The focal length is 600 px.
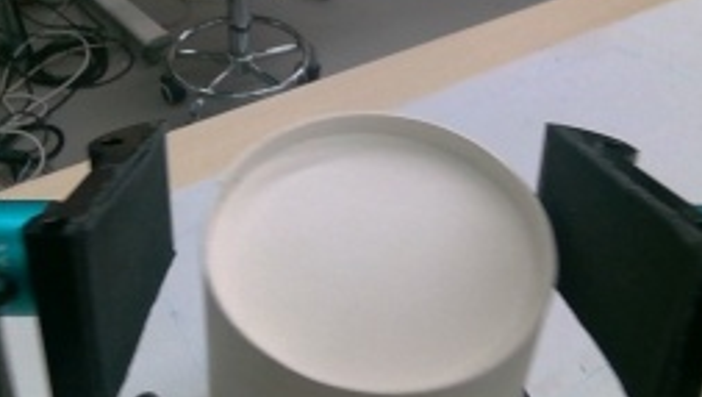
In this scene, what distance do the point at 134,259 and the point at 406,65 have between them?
1.386ft

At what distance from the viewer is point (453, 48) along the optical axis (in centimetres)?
50.5

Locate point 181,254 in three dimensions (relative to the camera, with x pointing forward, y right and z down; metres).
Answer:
(0.324, -0.092, 0.030)

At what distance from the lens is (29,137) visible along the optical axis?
1259 mm

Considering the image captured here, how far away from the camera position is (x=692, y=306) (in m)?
0.076

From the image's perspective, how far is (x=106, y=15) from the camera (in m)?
1.511

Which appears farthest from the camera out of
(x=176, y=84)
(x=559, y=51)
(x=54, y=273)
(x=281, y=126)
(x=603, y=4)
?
(x=176, y=84)

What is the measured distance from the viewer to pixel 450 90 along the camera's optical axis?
441mm

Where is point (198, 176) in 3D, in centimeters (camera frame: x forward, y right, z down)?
(36.5, -9.4, -1.4)

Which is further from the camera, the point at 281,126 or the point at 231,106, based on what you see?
the point at 231,106

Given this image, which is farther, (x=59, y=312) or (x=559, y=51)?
(x=559, y=51)

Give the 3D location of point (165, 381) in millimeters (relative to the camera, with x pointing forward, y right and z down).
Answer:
(275, -86, 84)

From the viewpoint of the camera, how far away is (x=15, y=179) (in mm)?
1187

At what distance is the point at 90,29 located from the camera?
1.531 m

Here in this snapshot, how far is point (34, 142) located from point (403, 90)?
107.7cm

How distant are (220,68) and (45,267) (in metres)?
1.436

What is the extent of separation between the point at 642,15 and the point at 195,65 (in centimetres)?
113.3

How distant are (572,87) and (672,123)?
0.227 feet

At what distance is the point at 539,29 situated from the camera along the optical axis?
53.4 centimetres

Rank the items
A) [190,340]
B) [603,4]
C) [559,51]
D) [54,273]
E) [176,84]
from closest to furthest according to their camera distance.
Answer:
[54,273]
[190,340]
[559,51]
[603,4]
[176,84]

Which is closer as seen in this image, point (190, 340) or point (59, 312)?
point (59, 312)

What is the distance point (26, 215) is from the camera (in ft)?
0.257

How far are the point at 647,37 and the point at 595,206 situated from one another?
0.481 m
